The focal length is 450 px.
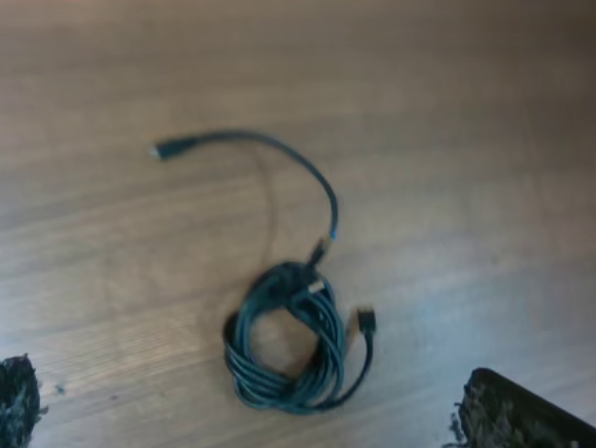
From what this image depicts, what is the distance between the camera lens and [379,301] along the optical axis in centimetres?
43.6

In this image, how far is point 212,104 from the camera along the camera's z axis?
1.444 feet

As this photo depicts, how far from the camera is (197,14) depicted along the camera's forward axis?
0.464 metres

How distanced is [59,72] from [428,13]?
1.444ft

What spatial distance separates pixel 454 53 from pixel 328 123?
0.211 meters

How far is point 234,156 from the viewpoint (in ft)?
1.414

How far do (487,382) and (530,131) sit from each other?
555 millimetres

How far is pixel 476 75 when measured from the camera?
1.862ft

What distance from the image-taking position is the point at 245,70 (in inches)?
18.22

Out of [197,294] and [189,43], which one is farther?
[189,43]

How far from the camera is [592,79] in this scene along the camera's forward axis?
2.080 feet

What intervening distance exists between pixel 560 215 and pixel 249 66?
39.4 centimetres

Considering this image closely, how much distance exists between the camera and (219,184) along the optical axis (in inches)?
16.44

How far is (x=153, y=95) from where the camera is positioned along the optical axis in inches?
16.60

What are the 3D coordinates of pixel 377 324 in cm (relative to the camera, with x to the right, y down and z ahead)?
(7.4, 9.5, 42.8)

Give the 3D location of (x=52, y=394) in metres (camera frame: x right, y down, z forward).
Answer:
(-0.188, 0.131, 0.324)

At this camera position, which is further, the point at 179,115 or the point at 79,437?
the point at 179,115

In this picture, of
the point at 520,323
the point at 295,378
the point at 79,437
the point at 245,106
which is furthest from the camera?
the point at 520,323

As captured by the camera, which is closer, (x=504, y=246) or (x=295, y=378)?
(x=295, y=378)

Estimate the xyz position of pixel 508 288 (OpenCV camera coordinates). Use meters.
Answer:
(0.220, 0.068, 0.490)

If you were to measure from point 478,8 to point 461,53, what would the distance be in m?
0.085

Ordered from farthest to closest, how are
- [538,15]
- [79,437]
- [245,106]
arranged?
[538,15], [245,106], [79,437]

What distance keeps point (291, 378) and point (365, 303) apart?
0.335 feet
